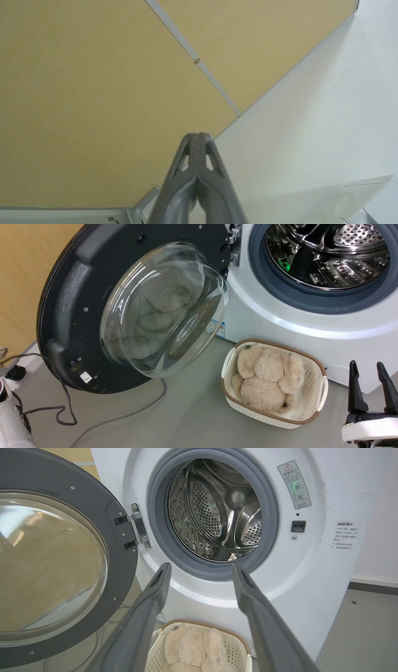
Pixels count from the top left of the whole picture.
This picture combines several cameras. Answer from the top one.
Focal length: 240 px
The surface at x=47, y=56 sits forty-seven centimetres from the camera.
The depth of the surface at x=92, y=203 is eighty-nine centimetres.
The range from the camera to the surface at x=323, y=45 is one hundred ten centimetres.
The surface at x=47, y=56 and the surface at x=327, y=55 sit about one hundred eight centimetres from each other.
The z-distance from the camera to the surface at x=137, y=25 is fifty-two centimetres.
